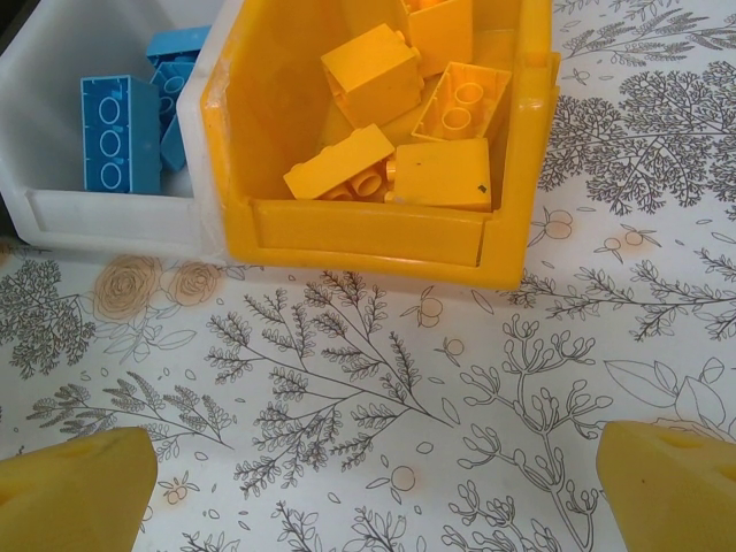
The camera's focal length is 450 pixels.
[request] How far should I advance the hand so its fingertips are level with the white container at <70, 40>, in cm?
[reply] 18.9cm.
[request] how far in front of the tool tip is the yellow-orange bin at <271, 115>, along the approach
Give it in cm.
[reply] 13.6cm.
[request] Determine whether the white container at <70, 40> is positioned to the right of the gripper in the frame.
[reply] No.
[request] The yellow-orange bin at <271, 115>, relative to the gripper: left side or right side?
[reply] Left.
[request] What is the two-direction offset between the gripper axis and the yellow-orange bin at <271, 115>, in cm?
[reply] 4.3cm to the left / 5.2cm up.
